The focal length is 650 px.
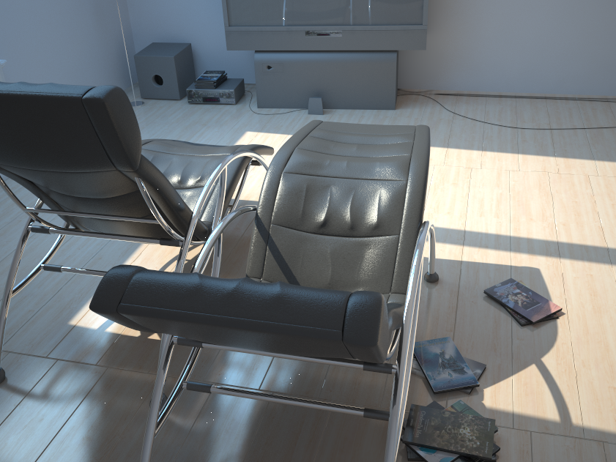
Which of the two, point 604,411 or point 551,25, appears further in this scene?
point 551,25

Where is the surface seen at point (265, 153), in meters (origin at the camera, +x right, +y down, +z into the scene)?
(-0.25, -0.45, 3.81)

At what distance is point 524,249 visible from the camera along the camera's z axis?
3.51 metres

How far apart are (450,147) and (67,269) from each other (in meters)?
2.94

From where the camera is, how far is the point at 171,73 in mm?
5954

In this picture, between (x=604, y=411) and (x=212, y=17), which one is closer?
(x=604, y=411)

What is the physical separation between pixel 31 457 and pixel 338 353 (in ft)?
4.68

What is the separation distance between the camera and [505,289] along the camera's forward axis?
3140mm

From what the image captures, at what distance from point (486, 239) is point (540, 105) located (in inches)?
95.3

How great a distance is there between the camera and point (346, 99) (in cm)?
560

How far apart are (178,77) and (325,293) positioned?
4.84m

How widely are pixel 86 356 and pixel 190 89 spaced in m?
3.52

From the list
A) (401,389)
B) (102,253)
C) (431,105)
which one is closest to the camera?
(401,389)

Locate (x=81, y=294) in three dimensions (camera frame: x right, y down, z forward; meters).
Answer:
(-1.16, 0.33, 3.31)

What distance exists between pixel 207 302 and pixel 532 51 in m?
4.79

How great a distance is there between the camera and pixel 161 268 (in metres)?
3.50

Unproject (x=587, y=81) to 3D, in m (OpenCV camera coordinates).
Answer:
(2.37, -1.26, 5.52)

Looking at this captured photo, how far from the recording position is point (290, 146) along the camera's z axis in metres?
3.03

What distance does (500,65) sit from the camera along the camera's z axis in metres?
5.64

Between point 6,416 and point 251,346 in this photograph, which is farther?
point 6,416

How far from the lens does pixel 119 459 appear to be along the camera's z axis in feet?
7.73

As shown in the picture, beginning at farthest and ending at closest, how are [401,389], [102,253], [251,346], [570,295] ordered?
[102,253]
[570,295]
[401,389]
[251,346]

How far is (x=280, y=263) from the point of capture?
2.71 meters
